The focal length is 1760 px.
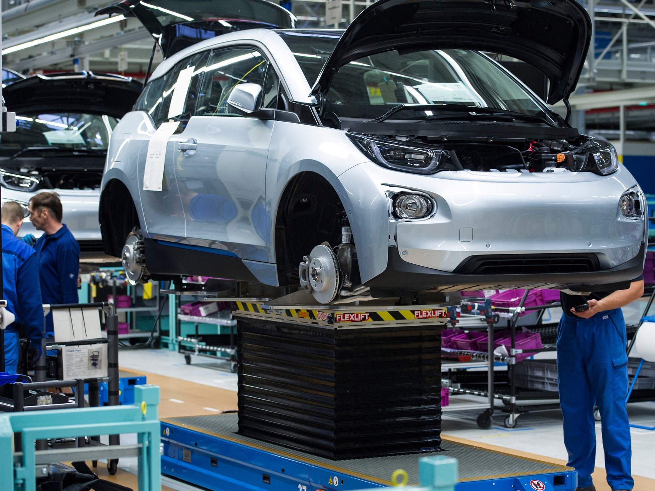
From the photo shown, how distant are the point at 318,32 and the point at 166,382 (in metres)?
9.07

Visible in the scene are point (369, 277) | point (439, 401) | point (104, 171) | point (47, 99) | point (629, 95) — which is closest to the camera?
point (369, 277)

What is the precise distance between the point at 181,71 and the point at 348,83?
2.19 metres

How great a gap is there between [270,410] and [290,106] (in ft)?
7.11

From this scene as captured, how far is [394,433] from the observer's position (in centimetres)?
875

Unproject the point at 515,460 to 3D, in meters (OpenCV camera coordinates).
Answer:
(0.91, 1.04, 8.52)

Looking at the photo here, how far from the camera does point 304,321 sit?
8.71 metres

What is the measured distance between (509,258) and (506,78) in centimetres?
210

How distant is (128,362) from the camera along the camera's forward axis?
66.6 ft

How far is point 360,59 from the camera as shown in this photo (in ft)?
27.5

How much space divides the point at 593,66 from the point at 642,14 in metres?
1.55

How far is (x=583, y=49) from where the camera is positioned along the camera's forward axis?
8.49m

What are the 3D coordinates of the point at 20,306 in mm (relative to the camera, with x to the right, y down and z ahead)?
(-1787, 352, 10260)

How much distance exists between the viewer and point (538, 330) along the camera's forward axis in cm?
1482

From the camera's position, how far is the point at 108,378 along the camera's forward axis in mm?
8458

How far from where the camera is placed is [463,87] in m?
8.45

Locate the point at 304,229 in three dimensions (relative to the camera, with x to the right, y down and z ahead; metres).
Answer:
(-0.11, -0.08, 8.26)

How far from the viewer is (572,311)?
9.45 m

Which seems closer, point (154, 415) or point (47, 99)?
point (154, 415)

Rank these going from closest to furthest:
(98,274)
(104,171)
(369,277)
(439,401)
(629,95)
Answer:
1. (369,277)
2. (439,401)
3. (104,171)
4. (98,274)
5. (629,95)

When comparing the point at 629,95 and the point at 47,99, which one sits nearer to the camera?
the point at 47,99

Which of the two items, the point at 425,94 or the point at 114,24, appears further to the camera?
the point at 114,24

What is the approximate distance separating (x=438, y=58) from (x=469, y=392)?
17.7 feet
